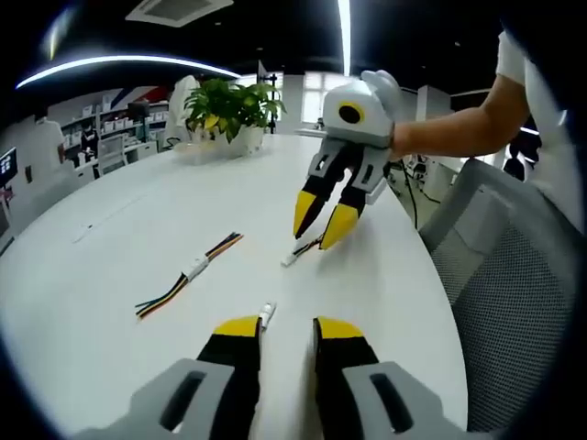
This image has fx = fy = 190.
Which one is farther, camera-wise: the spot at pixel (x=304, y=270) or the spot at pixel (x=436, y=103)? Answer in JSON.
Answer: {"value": "spot at pixel (x=436, y=103)"}
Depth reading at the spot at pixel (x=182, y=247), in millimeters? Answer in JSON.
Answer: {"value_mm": 217}
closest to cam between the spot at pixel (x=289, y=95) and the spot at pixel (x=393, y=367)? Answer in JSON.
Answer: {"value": "spot at pixel (x=393, y=367)"}
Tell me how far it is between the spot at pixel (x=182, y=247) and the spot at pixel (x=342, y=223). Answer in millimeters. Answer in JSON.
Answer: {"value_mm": 193}
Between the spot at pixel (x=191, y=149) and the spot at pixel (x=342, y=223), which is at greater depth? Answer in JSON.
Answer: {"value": "spot at pixel (x=191, y=149)"}
